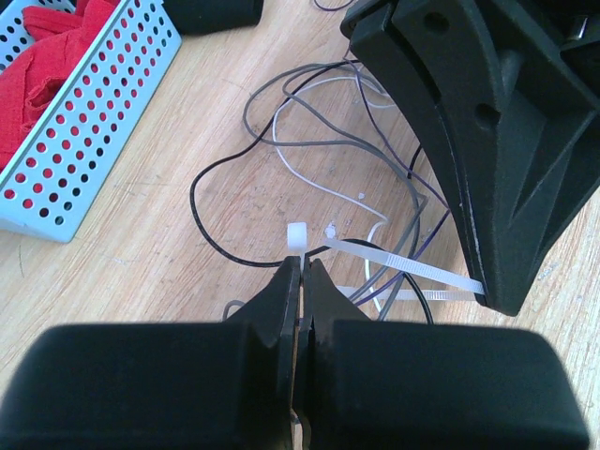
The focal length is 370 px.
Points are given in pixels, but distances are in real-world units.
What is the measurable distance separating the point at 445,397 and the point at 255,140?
12.34 inches

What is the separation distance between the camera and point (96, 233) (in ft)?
1.100

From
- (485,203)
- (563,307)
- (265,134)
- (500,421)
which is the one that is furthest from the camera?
(265,134)

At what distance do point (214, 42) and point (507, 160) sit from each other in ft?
1.250

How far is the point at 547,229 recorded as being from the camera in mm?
144

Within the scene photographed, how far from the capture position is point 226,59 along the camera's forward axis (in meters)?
0.393

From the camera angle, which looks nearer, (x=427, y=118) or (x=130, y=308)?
(x=427, y=118)

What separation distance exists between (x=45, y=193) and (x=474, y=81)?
33.5cm

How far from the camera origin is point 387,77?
133 millimetres

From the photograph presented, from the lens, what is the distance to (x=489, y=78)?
0.348 feet

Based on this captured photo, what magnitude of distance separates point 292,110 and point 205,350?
31.6 cm

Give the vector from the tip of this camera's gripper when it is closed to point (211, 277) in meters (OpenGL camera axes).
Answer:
(-0.060, -0.020, -0.126)

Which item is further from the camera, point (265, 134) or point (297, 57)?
point (297, 57)

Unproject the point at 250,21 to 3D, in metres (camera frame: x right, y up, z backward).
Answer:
(-0.054, 0.226, -0.401)

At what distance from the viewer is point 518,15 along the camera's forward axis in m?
0.101

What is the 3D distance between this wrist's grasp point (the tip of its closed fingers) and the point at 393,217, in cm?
12.5

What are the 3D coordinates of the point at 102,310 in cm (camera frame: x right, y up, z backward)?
(-15.9, -6.8, -29.3)

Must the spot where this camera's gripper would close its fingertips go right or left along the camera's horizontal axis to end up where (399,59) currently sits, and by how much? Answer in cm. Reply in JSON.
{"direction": "right", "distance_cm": 4.0}

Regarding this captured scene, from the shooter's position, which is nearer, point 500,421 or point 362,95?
point 500,421

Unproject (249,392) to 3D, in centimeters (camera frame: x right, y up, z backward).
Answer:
(-0.6, -1.8, -4.1)

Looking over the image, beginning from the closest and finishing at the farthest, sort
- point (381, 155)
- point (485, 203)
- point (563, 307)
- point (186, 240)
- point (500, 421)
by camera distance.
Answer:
point (500, 421) → point (485, 203) → point (563, 307) → point (381, 155) → point (186, 240)

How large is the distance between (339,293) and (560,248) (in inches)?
6.92

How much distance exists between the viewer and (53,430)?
2.9 cm

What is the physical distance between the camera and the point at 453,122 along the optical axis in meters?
0.125

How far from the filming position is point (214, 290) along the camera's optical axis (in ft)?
0.884

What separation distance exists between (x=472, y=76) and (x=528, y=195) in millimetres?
52

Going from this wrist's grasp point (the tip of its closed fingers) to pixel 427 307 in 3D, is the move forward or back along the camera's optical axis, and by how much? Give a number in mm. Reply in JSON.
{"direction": "forward", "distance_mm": 59}
